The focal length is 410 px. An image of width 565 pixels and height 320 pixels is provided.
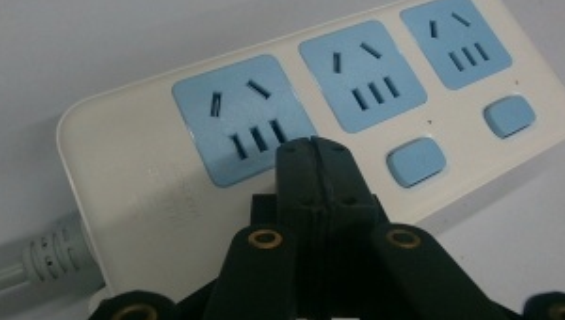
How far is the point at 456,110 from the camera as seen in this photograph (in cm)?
13.6

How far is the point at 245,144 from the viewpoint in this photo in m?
0.12

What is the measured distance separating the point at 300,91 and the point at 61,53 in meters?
0.09

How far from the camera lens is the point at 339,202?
78mm

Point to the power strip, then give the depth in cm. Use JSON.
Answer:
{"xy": [315, 110], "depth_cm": 12.4}

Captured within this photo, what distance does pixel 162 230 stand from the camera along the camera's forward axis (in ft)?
0.34

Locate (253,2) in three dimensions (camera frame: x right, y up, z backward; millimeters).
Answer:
(-12, 67, -170)

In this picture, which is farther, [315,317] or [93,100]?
[93,100]

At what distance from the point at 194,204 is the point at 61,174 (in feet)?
0.18

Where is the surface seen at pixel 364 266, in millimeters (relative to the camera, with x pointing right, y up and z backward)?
(15, -20, -77)

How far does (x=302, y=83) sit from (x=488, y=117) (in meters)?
0.06

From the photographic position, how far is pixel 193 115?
0.11 meters

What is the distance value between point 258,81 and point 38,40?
87 millimetres

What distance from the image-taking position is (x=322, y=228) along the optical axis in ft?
0.26

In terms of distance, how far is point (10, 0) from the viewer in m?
0.15

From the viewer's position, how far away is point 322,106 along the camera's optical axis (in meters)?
0.12

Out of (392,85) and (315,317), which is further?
(392,85)
